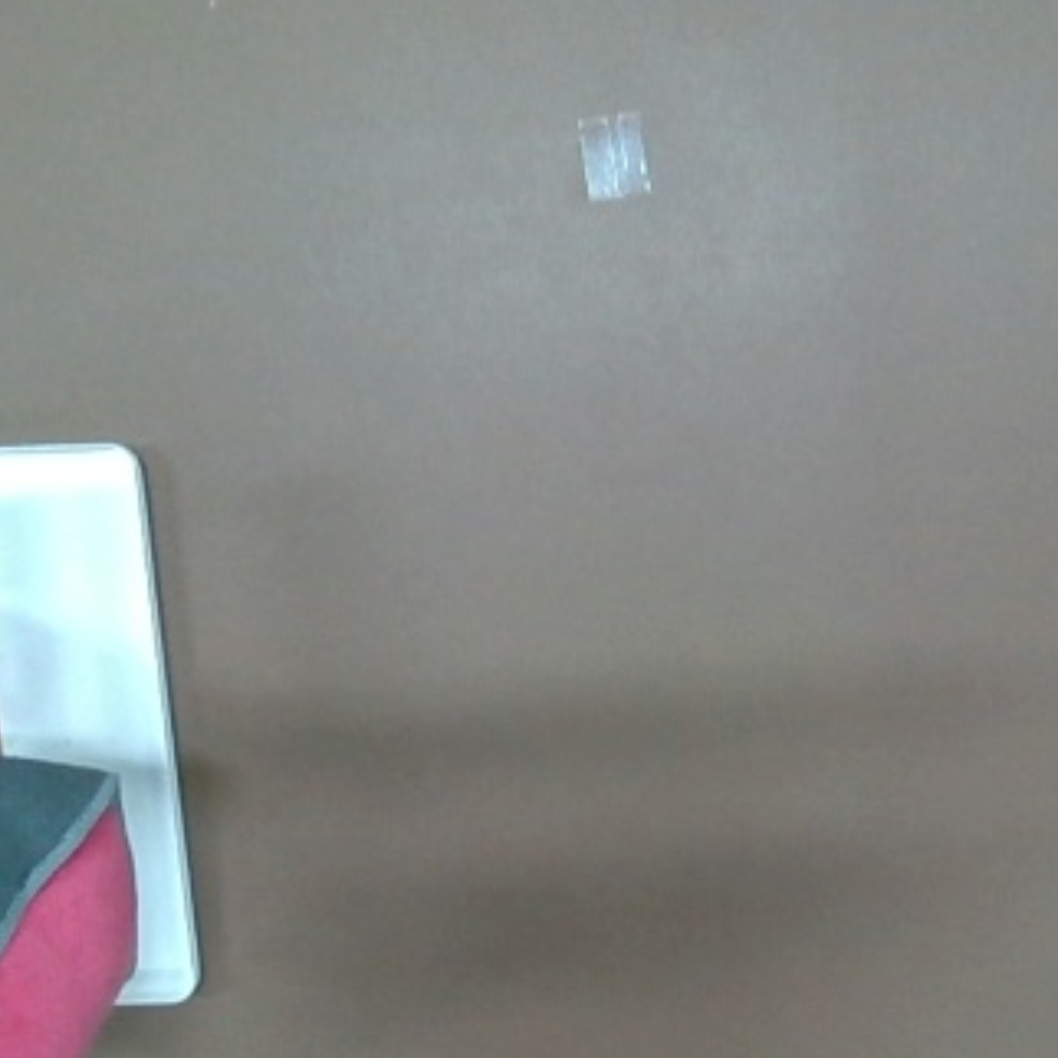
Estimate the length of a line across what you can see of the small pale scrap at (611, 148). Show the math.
Physical size ≈ 3.1 cm
Opposite edges: (606, 117), (620, 198)
Size in pixels = sqrt((620 - 606)^2 + (198 - 117)^2) = 82 px
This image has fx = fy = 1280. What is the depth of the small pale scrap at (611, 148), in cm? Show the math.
Distance = focal length * physical size / size in pixels = 1280 * 3.1 / 82 = 48.4 cm
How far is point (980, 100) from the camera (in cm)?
49.0
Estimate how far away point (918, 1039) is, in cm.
56.9
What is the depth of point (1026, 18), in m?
0.485
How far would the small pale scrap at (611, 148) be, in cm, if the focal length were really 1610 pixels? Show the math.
Distance = focal length * physical size / size in pixels = 1610 * 3.1 / 82 = 60.9 cm
